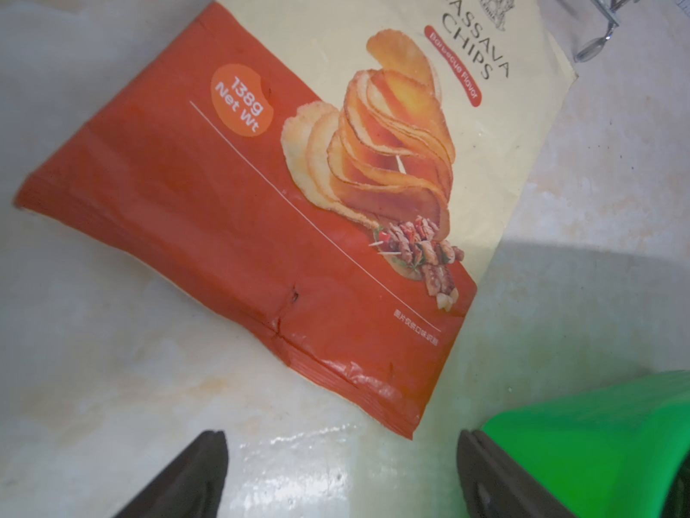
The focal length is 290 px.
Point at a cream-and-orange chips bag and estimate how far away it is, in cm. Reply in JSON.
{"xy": [305, 166], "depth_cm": 13.0}
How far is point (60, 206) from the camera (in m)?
0.095
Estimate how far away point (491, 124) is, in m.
0.183
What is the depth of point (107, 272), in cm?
11.1
